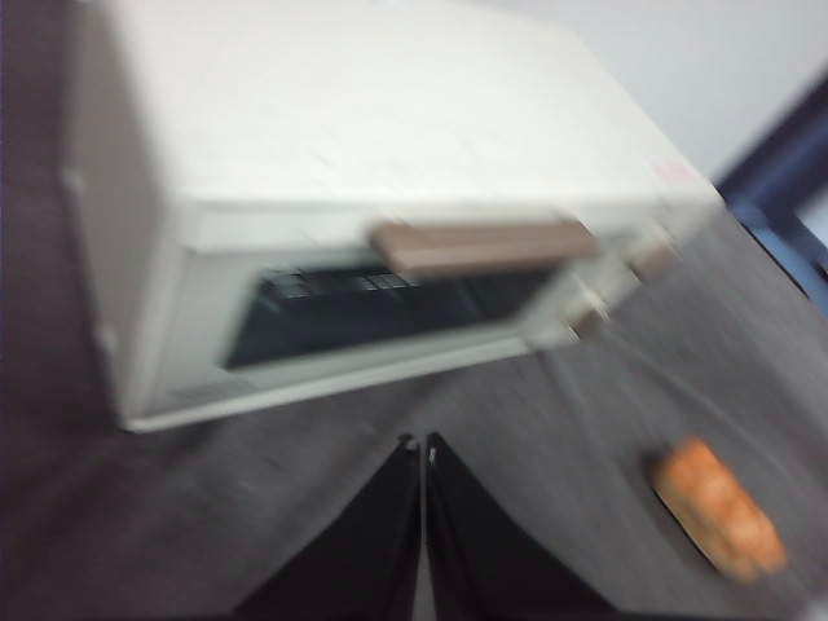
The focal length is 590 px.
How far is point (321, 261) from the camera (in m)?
0.261
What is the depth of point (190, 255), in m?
0.221
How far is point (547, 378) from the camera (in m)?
0.522
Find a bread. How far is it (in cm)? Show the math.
Location: (718, 505)
Endpoints: (690, 538), (746, 492)
Apparent size = √((746 - 690)² + (538 - 492)²) = 72 px
True size ≈ 5.7 cm
Depth = focal length · true size / apparent size = 590 · 5.7 / 72 = 46.7 cm
